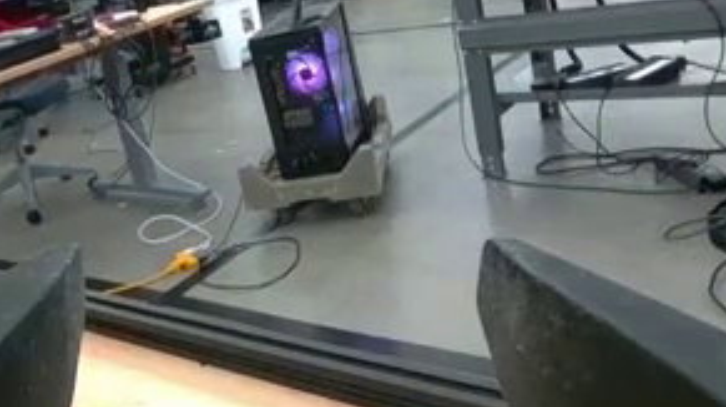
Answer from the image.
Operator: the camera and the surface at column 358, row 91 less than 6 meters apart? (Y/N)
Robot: Y.
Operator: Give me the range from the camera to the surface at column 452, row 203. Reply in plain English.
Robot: I'd estimate 2.62 meters.
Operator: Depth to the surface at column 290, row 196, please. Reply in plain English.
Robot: 2.64 meters.
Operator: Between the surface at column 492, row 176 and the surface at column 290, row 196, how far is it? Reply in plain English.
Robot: They're about 0.65 meters apart.
